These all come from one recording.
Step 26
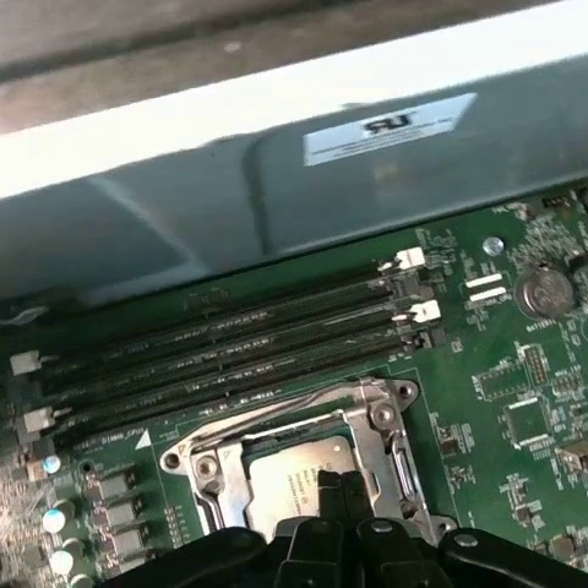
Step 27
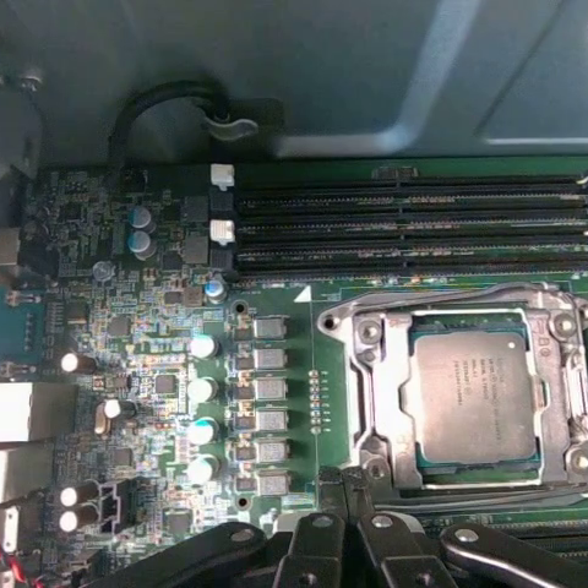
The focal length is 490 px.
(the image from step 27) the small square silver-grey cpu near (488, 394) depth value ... 0.16 m
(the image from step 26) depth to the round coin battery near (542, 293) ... 0.19 m
